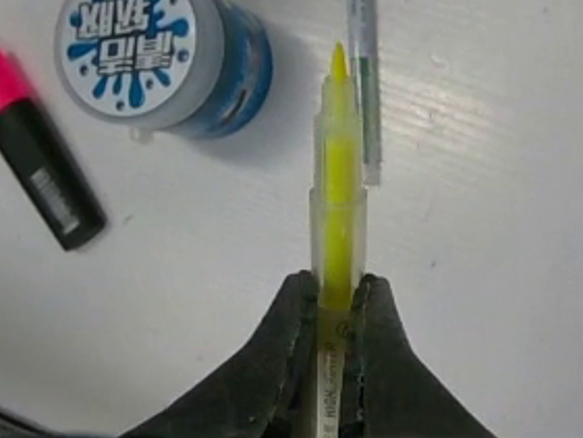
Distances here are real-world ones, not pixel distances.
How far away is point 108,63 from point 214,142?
74 mm

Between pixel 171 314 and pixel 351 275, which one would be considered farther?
pixel 171 314

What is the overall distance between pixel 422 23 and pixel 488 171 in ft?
0.23

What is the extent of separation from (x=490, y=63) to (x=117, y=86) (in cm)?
15.0

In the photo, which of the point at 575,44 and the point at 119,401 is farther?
the point at 119,401

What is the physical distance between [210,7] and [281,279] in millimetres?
122

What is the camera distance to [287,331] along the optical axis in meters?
0.11

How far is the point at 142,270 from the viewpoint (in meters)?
0.39

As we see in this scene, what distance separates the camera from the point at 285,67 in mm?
363

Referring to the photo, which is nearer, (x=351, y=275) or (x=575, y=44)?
(x=351, y=275)

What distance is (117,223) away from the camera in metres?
0.39

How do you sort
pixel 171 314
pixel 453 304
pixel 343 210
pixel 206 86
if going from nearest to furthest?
1. pixel 343 210
2. pixel 206 86
3. pixel 453 304
4. pixel 171 314

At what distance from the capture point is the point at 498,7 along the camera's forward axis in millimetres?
330

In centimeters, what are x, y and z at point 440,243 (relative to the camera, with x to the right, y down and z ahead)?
(6.3, 1.0, 33.9)

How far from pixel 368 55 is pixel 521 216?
0.311 feet

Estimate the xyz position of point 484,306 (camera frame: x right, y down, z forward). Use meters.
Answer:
(0.080, 0.036, 0.333)

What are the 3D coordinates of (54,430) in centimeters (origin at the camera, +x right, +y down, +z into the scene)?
(-11.2, 10.1, 40.4)

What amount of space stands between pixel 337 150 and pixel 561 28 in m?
0.23

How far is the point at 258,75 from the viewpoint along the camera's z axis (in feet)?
1.15

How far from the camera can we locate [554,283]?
323 millimetres

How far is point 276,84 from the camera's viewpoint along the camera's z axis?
0.36 meters

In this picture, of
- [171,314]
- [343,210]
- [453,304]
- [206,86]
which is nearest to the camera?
[343,210]

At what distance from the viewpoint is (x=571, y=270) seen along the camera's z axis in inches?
12.63
